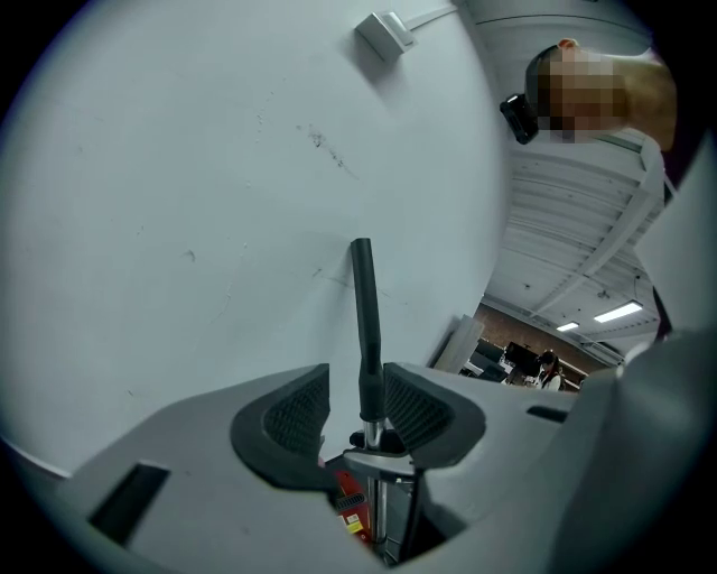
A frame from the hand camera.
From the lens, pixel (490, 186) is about 27.9 in away.
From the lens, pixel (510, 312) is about 188.4 in away.
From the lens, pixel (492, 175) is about 27.4 in away.
